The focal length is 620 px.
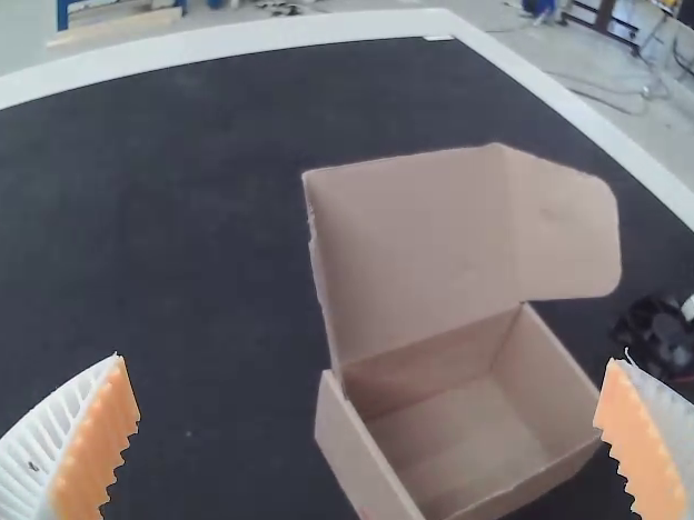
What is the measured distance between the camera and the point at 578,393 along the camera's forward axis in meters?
0.42

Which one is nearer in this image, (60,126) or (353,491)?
(353,491)

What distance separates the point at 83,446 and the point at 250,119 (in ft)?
2.38

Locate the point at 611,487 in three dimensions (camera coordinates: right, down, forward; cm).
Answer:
(22.0, 19.1, 44.1)

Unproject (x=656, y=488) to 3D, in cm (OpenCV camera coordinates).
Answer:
(5.5, 4.1, 9.0)

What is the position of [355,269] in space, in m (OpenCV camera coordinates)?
(0.005, 0.006, 0.386)

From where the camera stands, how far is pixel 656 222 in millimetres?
747

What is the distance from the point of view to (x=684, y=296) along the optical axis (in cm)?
63.9

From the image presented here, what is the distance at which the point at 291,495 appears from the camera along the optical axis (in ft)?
1.35

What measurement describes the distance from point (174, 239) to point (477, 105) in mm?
536

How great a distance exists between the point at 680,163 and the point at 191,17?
2740 millimetres

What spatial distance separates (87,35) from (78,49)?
0.18 m

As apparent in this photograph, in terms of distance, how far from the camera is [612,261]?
40.5 cm

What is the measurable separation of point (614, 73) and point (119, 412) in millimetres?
4051

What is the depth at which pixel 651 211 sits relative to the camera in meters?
0.76

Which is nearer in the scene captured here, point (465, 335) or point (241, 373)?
point (465, 335)

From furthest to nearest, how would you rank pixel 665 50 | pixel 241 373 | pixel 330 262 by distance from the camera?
1. pixel 665 50
2. pixel 241 373
3. pixel 330 262

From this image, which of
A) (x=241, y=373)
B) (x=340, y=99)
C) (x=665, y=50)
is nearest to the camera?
(x=241, y=373)

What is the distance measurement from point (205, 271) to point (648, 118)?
127.90 inches

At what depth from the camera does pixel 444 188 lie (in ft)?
1.35

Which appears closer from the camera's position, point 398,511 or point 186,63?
point 398,511

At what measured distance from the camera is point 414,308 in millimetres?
408

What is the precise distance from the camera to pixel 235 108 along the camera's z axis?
801 mm
